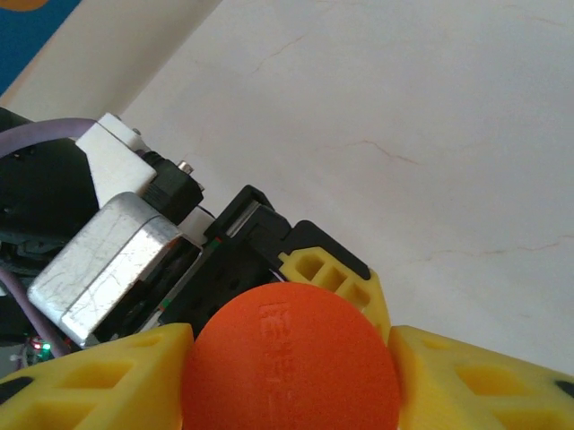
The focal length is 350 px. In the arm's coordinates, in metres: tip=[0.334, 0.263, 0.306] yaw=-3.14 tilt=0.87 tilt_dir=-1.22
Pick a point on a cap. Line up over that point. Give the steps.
Cap: at (287, 367)
Spot straight below the gripper: (290, 340)
Gap right in the picture ≈ 0.006 m
Gap up in the picture ≈ -0.005 m
Picture right, in the arm's axes = (cos(yaw), sin(yaw)) = (cos(-3.14), sin(-3.14)) = (-1.000, -0.002)
Picture up, in the arm's axes = (-sin(yaw), cos(yaw)) = (0.002, -1.000)
Move = gap right · picture right + gap up · picture up = 0.006 · (-1.000, -0.002) + (-0.005) · (0.002, -1.000) = (-0.006, 0.005) m
Target = tip + move = (0.334, 0.263) + (-0.006, 0.005) = (0.328, 0.268) m
Distance to move = √((-0.006)² + 0.005²) = 0.008 m
Already lined up (within 0.02 m)? 0.008 < 0.02, so yes
